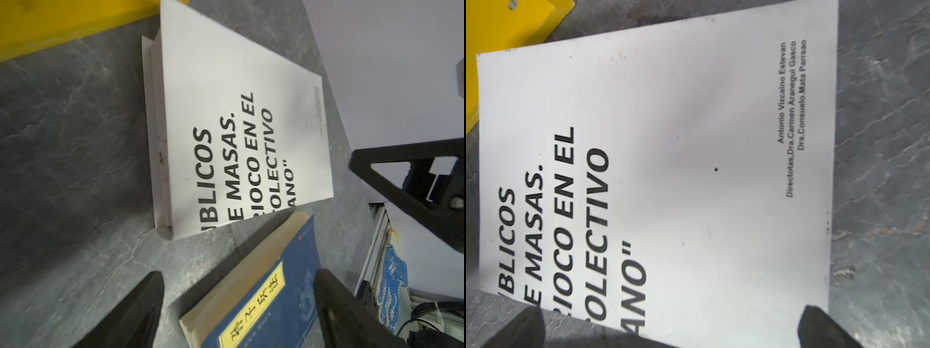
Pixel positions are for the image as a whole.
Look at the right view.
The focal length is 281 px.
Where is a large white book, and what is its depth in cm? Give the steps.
Location: (678, 139)
Opposite edges: (649, 338), (657, 24)
Apparent size = √((657 − 649)² + (338 − 24)²) = 314 px
True size ≈ 15.4 cm
Distance = focal length × true size ÷ apparent size = 281 × 15.4 ÷ 314 = 13.8 cm
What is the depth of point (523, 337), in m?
0.09
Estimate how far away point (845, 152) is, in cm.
15.3
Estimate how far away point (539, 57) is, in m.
0.17
